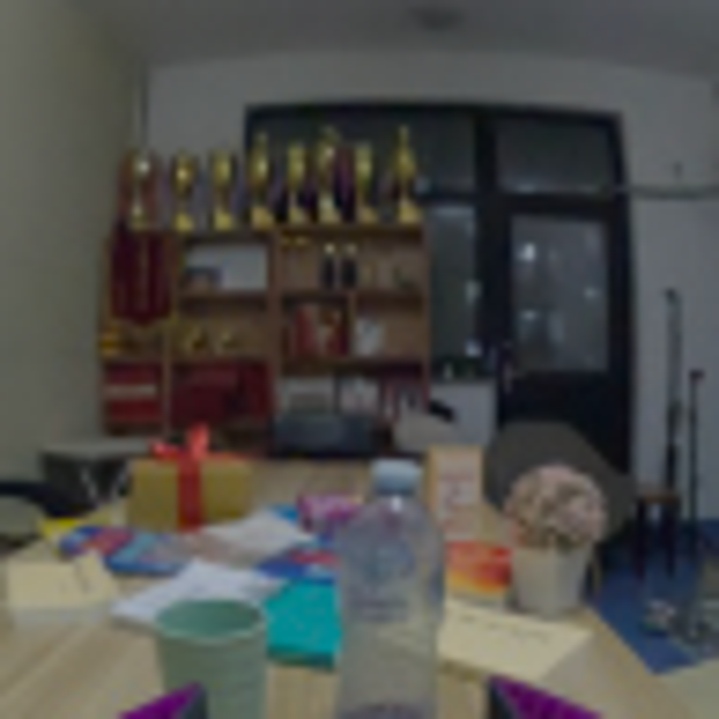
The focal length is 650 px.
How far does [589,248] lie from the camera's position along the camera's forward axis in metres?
3.777

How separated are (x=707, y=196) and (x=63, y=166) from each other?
3821mm

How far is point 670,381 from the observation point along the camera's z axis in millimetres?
3723

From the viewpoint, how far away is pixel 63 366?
296.2 cm

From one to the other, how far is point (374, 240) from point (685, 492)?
2.487 metres

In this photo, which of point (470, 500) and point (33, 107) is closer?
point (470, 500)

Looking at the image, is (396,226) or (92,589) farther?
(396,226)

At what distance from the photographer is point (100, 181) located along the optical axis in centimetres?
326.9

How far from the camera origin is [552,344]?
12.363 feet

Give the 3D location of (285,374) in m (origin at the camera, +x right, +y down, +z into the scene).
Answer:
(-0.411, 0.076, 3.581)

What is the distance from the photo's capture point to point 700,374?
337.8 cm

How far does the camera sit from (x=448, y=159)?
3778mm

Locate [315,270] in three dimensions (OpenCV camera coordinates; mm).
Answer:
(-244, -496, 3556)

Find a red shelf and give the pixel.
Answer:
[285, 329]

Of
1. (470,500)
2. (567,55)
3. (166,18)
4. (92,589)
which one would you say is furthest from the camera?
(567,55)

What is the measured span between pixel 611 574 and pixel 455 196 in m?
2.318

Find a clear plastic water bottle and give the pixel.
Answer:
(389,611)

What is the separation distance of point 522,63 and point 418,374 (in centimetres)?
213.3

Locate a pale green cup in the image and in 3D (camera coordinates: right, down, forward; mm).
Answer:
(233, 678), at (-81, 201, 371)

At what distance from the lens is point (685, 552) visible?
3.398 meters
